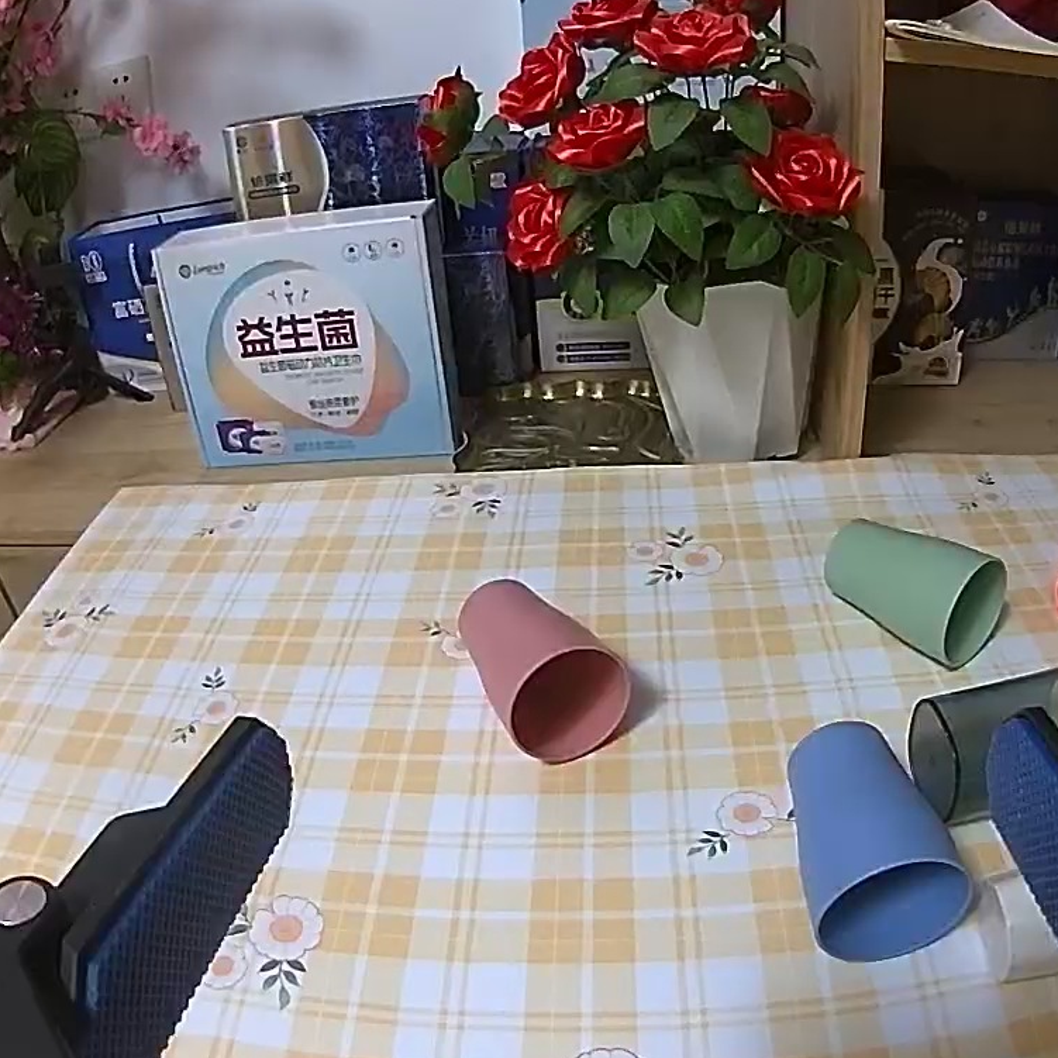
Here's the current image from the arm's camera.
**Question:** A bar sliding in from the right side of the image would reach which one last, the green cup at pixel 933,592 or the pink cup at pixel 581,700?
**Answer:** the pink cup

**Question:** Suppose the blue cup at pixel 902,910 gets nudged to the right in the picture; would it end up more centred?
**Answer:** no

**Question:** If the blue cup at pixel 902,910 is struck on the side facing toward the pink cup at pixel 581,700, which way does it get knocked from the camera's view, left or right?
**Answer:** right

